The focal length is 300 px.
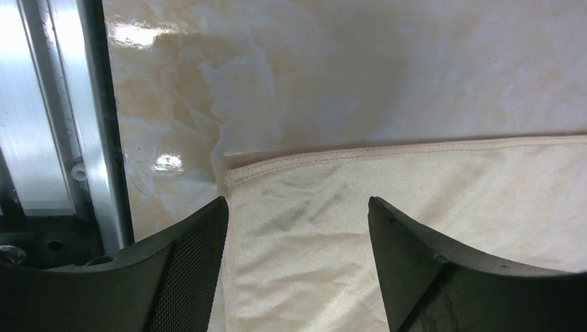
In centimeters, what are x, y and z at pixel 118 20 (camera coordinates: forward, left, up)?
(11.3, 6.9, 5.6)

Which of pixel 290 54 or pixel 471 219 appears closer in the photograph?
pixel 290 54

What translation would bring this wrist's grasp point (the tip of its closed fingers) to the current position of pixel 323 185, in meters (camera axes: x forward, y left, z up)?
(0.023, -0.014, 0.008)

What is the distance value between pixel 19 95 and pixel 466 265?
6.53 inches

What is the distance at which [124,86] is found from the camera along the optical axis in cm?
12.5

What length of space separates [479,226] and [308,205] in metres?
0.14

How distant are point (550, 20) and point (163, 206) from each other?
0.721 ft

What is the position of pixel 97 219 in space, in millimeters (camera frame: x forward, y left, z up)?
(153, 104, -28)

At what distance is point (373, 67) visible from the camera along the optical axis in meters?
0.14

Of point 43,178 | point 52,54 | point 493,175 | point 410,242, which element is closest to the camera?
point 410,242

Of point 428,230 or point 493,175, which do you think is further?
point 493,175

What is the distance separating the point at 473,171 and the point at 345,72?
114 mm

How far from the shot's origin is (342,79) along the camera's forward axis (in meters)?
0.14

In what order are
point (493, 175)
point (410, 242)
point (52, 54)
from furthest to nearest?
point (493, 175), point (52, 54), point (410, 242)

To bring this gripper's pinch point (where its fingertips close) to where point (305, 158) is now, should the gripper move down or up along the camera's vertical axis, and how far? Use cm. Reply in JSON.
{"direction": "up", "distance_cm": 2.4}

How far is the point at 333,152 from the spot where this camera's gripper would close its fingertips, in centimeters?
3.5

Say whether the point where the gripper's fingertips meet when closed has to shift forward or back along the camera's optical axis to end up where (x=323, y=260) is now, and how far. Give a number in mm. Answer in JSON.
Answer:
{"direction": "forward", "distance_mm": 54}

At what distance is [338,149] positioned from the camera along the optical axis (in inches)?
6.34

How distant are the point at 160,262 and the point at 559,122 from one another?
23.2 centimetres

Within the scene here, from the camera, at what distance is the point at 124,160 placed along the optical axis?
14.1 cm

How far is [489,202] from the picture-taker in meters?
0.21

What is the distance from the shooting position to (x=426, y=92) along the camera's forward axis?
15.5 centimetres

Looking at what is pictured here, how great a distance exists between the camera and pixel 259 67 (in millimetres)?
132

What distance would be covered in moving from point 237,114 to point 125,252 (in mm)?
79

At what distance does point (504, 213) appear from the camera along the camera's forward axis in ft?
0.72

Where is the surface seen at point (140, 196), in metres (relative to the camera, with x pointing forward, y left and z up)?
(0.152, 0.081, -0.015)

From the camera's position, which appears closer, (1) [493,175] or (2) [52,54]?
(2) [52,54]
